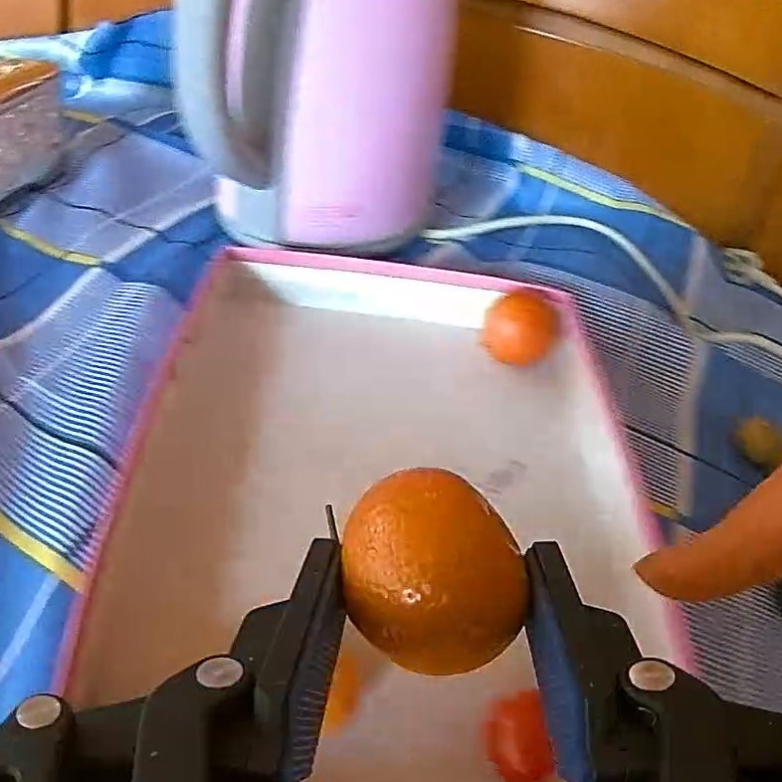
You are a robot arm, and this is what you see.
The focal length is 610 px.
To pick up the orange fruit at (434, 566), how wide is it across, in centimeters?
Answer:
Just about 3.3cm.
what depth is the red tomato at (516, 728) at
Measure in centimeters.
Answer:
That's 15.5cm.
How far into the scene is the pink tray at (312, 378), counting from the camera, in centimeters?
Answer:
Roughly 27.8cm.
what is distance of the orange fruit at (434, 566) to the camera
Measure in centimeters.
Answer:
The camera is 10.0cm from the orange fruit at (434, 566).
